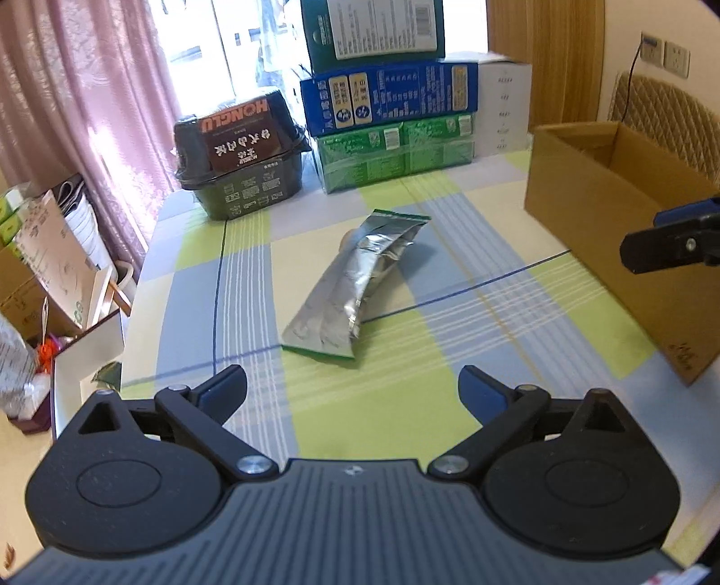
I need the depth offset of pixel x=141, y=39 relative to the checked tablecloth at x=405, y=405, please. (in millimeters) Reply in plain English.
My estimate is 569 millimeters.
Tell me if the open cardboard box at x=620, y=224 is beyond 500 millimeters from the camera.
No
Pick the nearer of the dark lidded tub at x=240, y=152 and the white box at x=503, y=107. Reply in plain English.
Closer: the dark lidded tub
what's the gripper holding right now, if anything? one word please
nothing
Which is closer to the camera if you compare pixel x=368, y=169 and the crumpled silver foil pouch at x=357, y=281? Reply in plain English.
The crumpled silver foil pouch at x=357, y=281 is nearer the lens.
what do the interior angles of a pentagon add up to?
540 degrees
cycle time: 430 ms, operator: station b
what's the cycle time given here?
430 ms
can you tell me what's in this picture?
a black gripper faces a checkered tabletop with a shiny packet, some stacked boxes, a dark tub and a cardboard box, with a window and pink curtain behind.
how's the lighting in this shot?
bright, with daylight from the window
